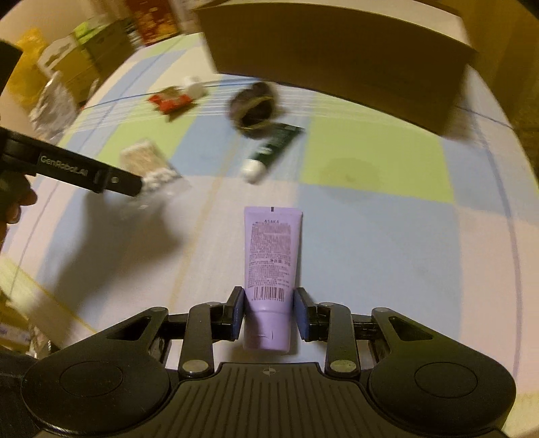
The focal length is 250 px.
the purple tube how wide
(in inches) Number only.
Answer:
1.2
